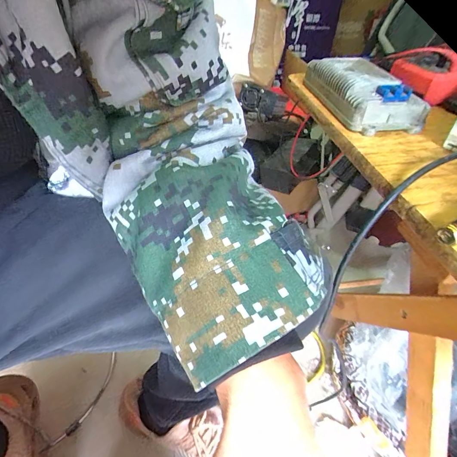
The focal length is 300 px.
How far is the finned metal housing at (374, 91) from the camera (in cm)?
35.9
